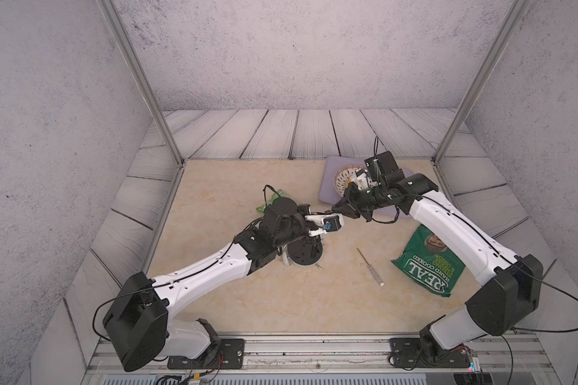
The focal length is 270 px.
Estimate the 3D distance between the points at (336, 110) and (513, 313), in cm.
83.0
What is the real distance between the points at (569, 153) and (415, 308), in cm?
57.2
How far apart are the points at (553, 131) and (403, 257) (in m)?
0.536
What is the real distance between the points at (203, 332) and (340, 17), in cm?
94.4
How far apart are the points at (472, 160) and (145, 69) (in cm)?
124.1
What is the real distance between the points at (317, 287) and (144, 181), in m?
0.725
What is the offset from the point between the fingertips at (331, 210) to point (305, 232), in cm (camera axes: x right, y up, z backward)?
-7.9, -4.3, 11.2
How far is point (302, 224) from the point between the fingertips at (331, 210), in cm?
14.5
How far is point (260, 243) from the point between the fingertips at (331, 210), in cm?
26.2
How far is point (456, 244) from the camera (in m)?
0.488
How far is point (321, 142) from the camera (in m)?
1.205
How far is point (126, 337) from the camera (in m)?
0.428
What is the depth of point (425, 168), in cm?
121.0
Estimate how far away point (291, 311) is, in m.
0.826
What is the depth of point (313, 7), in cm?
81.8
